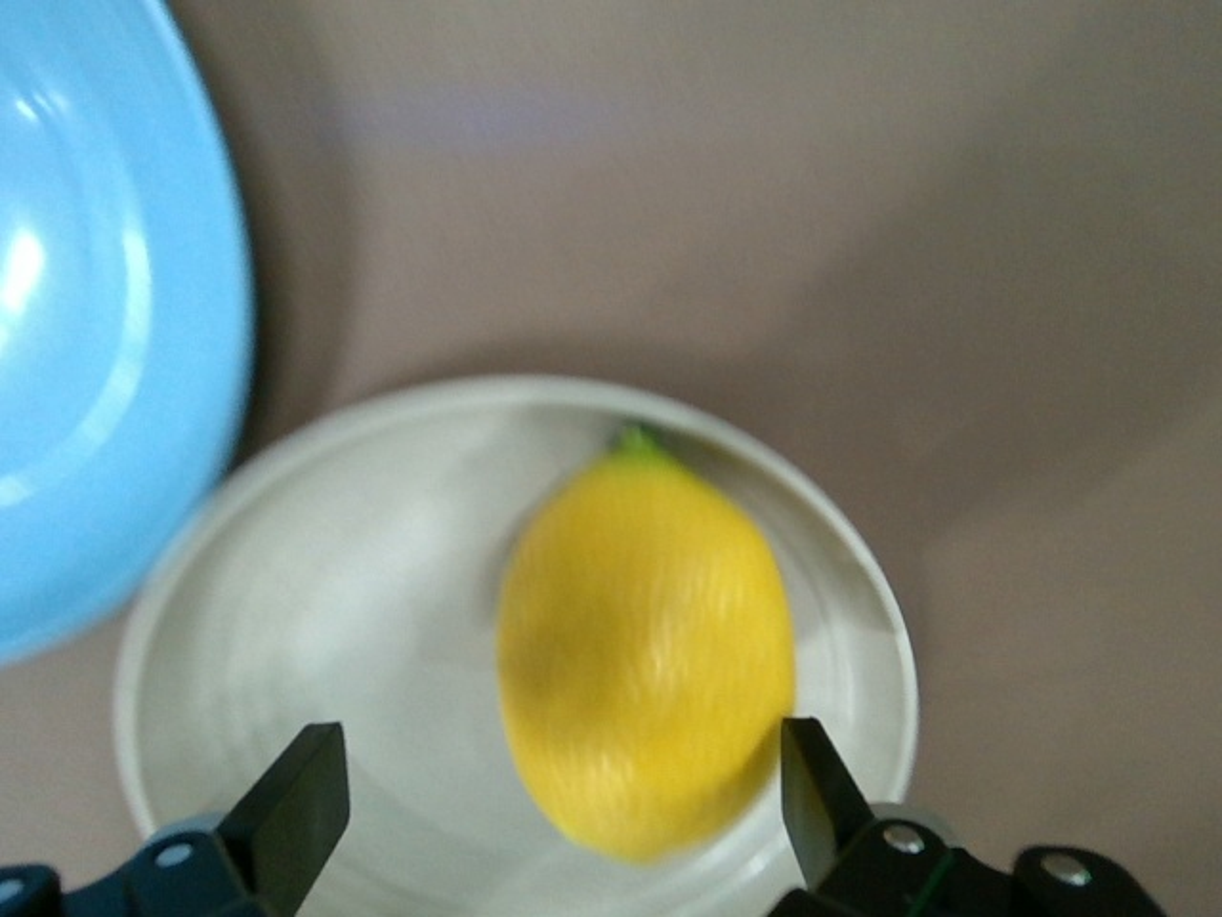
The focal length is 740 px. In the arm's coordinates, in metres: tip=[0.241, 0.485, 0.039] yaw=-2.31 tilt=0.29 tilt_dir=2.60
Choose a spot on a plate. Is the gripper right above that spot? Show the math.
Plate: at (249, 575)
Where the gripper would land: (566, 730)
Gap right in the picture ≈ -0.076 m
Gap up in the picture ≈ 0.024 m
Picture right, in the arm's axes = (cos(yaw), sin(yaw)) = (cos(-2.31), sin(-2.31)) = (-0.674, -0.739)
Picture up, in the arm's axes = (-sin(yaw), cos(yaw)) = (0.739, -0.674)
Move = gap right × picture right + gap up × picture up = -0.076 × (-0.674, -0.739) + 0.024 × (0.739, -0.674) = (0.069, 0.040) m
Target = tip + move = (0.241, 0.485) + (0.069, 0.040) = (0.310, 0.525) m
Length of the move = √(0.069² + 0.040²) = 0.080 m
Lined up (within 0.02 m)? 0.080 ≥ 0.02, so no
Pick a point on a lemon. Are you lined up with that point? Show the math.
Lemon: at (644, 661)
Where the gripper would land: (566, 730)
Gap right in the picture ≈ 0.015 m
Gap up in the picture ≈ 0.028 m
Picture right, in the arm's axes = (cos(yaw), sin(yaw)) = (cos(-2.31), sin(-2.31)) = (-0.674, -0.739)
Picture up, in the arm's axes = (-sin(yaw), cos(yaw)) = (0.739, -0.674)
Move = gap right × picture right + gap up × picture up = 0.015 × (-0.674, -0.739) + 0.028 × (0.739, -0.674) = (0.011, -0.030) m
Target = tip + move = (0.241, 0.485) + (0.011, -0.030) = (0.252, 0.455) m
Length of the move = √(0.011² + (-0.030)²) = 0.032 m
Lined up (within 0.02 m)? 0.032 ≥ 0.02, so no
